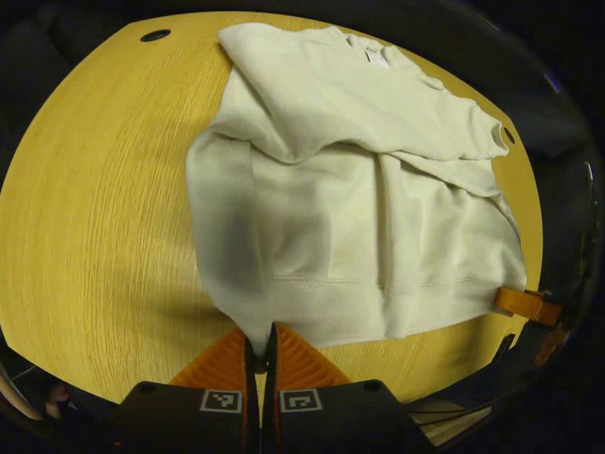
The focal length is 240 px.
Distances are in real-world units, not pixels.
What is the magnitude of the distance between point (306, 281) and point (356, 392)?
9.8cm

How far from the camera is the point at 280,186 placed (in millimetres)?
162

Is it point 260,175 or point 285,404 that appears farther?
point 260,175

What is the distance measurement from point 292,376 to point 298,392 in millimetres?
20

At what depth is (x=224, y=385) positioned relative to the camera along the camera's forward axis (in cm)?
7.4

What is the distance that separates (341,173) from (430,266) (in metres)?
0.13

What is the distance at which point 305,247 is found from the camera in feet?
0.52

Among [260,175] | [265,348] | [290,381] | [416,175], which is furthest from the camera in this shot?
[416,175]

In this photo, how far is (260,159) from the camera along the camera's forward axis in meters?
0.16

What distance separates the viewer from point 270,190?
0.16 m

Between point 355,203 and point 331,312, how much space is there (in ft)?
0.31

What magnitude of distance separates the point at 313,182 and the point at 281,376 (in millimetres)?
139

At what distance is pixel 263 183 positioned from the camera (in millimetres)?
159

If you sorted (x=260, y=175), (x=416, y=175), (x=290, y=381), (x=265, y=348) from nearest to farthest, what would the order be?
(x=290, y=381)
(x=265, y=348)
(x=260, y=175)
(x=416, y=175)

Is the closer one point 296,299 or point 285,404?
point 285,404

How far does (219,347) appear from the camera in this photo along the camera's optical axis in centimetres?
10.8

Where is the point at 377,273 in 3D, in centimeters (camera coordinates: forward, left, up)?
(18.2, -6.2, -4.2)

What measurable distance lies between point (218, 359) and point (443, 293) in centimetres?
21.7

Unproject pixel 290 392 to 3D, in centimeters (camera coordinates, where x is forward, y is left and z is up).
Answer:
(6.8, 0.1, -7.1)

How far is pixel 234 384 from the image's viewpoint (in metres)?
0.08

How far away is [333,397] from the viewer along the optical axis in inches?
2.57

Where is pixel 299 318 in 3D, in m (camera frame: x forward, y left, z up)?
(0.154, 0.000, -0.073)
